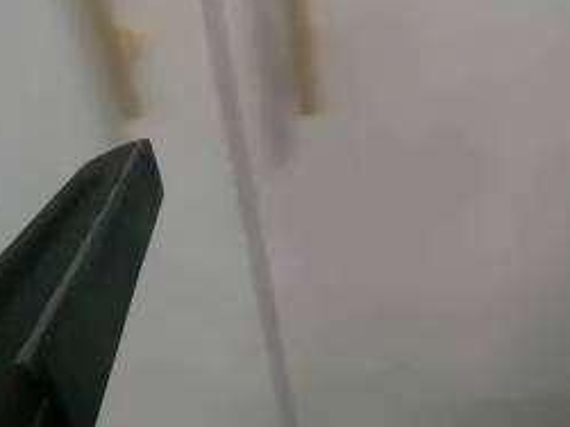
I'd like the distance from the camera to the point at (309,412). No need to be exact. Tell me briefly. Depth: 50 cm.
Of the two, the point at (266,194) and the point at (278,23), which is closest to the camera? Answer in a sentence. The point at (278,23) is closest.
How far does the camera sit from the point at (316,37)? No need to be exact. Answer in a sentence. The depth is 31 cm.
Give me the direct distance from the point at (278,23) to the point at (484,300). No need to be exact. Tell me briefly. Roughly 20 cm.
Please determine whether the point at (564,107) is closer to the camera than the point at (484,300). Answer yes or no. yes
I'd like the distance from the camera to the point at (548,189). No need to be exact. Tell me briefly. Around 36 cm.
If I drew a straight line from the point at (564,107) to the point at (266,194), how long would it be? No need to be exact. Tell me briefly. About 15 cm, straight-line.
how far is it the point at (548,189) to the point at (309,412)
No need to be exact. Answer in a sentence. I get 23 cm.
